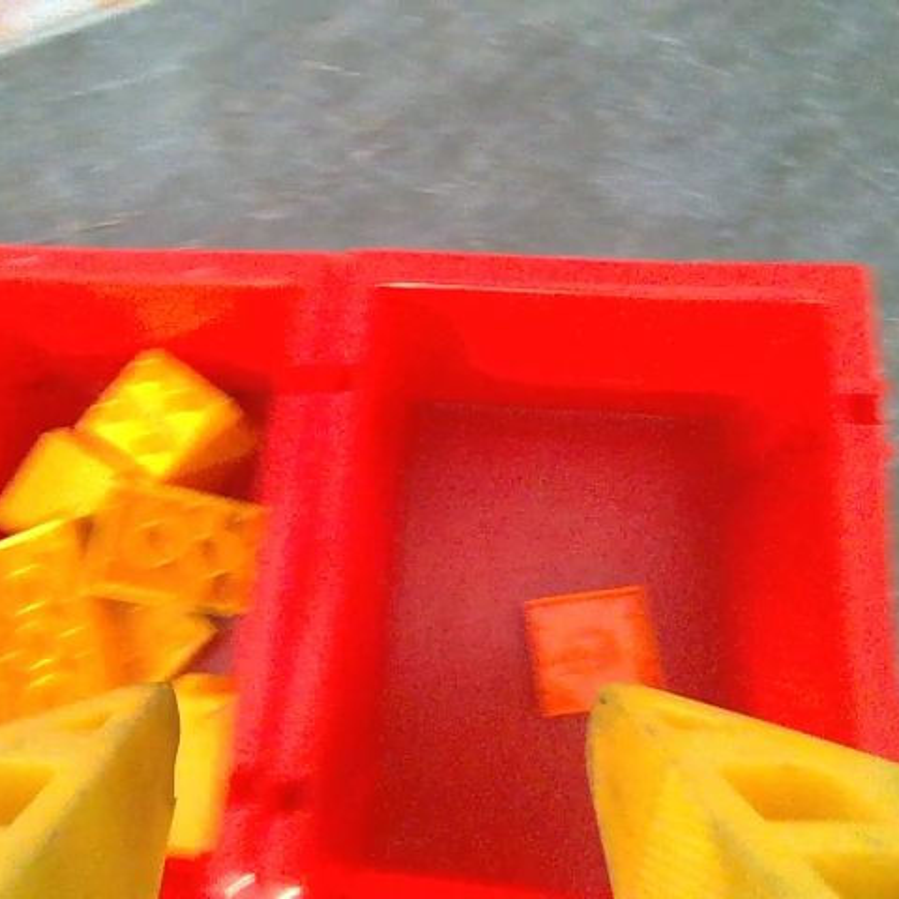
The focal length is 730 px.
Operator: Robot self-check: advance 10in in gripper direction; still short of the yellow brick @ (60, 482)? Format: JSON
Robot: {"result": false}
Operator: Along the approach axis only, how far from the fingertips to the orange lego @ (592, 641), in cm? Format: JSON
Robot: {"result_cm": 9.4}
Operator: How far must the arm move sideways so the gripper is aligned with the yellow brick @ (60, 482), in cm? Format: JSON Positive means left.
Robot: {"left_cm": 9.8}
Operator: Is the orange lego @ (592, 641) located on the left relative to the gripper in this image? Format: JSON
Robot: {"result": false}
